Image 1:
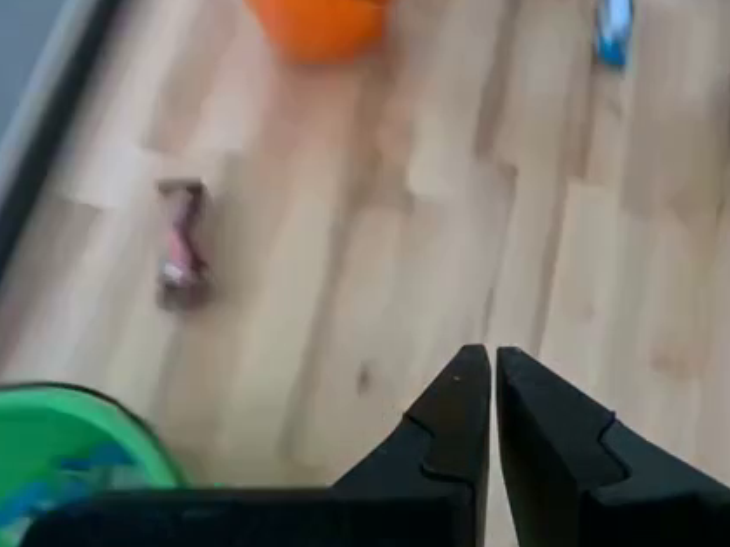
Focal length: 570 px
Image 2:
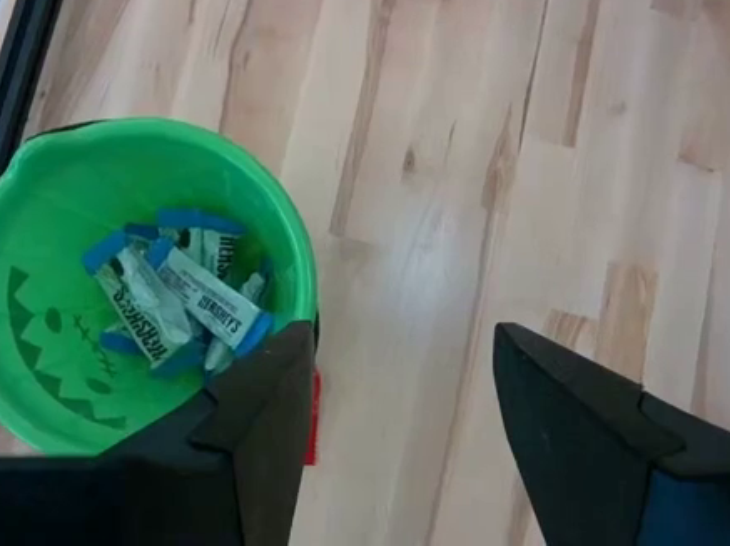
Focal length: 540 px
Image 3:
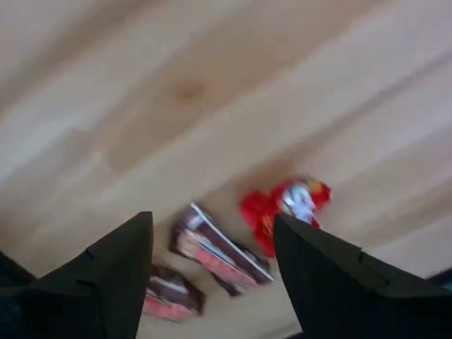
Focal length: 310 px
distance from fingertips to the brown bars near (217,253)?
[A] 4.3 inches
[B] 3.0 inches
[A] 4.3 inches

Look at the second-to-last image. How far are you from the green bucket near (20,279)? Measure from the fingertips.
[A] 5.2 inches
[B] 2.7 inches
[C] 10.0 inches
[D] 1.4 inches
[C] 10.0 inches

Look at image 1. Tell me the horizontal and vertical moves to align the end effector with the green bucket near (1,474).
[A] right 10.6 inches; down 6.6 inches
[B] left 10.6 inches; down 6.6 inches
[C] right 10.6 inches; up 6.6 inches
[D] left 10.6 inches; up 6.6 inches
[B] left 10.6 inches; down 6.6 inches

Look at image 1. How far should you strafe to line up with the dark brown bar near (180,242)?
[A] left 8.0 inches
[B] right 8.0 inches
[A] left 8.0 inches

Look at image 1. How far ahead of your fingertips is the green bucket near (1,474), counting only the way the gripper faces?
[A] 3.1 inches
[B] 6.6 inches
[B] 6.6 inches

